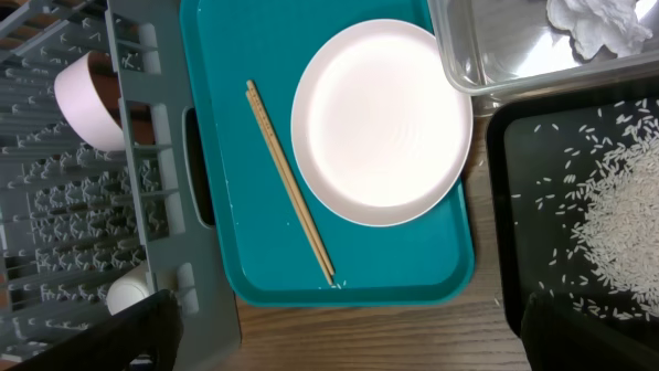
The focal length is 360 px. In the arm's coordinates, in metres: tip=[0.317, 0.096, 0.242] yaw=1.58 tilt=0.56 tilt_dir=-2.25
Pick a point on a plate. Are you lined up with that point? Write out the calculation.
Plate: pixel (383, 118)
Where the gripper would land: (474, 197)
Gap right in the image ≈ -0.086 m
Gap up in the image ≈ 0.072 m
Image right, in the arm's axes = (cos(yaw), sin(yaw)) = (cos(1.58), sin(1.58)) = (-0.009, 1.000)
Image up, in the arm's axes = (-sin(yaw), cos(yaw)) = (-1.000, -0.009)
Move = gap right * image right + gap up * image up = -0.086 * (-0.009, 1.000) + 0.072 * (-1.000, -0.009) = (-0.071, -0.087) m
Goal = tip + move = (0.317, 0.096) + (-0.071, -0.087) = (0.246, 0.009) m
Length of the move = sqrt((-0.071)^2 + (-0.087)^2) = 0.112 m
Lined up (within 0.02 m)? 0.112 >= 0.02, so no
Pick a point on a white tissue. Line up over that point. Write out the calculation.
White tissue: pixel (590, 6)
Where the gripper would land: (474, 197)
Gap right in the image ≈ 0.073 m
Gap up in the image ≈ 0.134 m
Image right, in the arm's axes = (cos(yaw), sin(yaw)) = (cos(1.58), sin(1.58)) = (-0.009, 1.000)
Image up, in the arm's axes = (-sin(yaw), cos(yaw)) = (-1.000, -0.009)
Move = gap right * image right + gap up * image up = 0.073 * (-0.009, 1.000) + 0.134 * (-1.000, -0.009) = (-0.135, 0.072) m
Goal = tip + move = (0.317, 0.096) + (-0.135, 0.072) = (0.182, 0.168) m
Length of the move = sqrt((-0.135)^2 + 0.072^2) = 0.153 m
Lined up before moving (within 0.02 m)? 0.153 >= 0.02, so no
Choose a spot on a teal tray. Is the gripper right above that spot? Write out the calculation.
Teal tray: pixel (258, 25)
Where the gripper would land: (474, 197)
Gap right in the image ≈ -0.241 m
Gap up in the image ≈ 0.183 m
Image right, in the arm's axes = (cos(yaw), sin(yaw)) = (cos(1.58), sin(1.58)) = (-0.009, 1.000)
Image up, in the arm's axes = (-sin(yaw), cos(yaw)) = (-1.000, -0.009)
Move = gap right * image right + gap up * image up = -0.241 * (-0.009, 1.000) + 0.183 * (-1.000, -0.009) = (-0.181, -0.243) m
Goal = tip + move = (0.317, 0.096) + (-0.181, -0.243) = (0.136, -0.147) m
Length of the move = sqrt((-0.181)^2 + (-0.243)^2) = 0.303 m
Lined up (within 0.02 m)? 0.303 >= 0.02, so no
